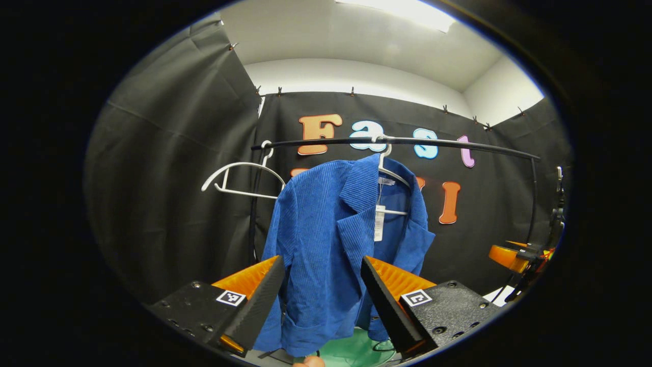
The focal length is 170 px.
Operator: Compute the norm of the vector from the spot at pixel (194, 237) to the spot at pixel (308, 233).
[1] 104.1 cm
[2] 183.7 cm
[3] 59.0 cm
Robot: [3] 59.0 cm
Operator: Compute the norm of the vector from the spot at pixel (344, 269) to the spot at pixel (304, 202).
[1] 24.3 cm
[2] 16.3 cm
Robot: [2] 16.3 cm
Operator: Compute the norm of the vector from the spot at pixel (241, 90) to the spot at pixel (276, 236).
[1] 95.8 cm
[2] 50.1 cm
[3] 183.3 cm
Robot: [1] 95.8 cm
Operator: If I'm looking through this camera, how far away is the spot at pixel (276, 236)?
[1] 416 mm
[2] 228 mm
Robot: [2] 228 mm
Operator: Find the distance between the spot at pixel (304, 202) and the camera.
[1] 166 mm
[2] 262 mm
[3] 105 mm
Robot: [2] 262 mm
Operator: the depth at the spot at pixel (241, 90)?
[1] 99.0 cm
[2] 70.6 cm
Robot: [2] 70.6 cm
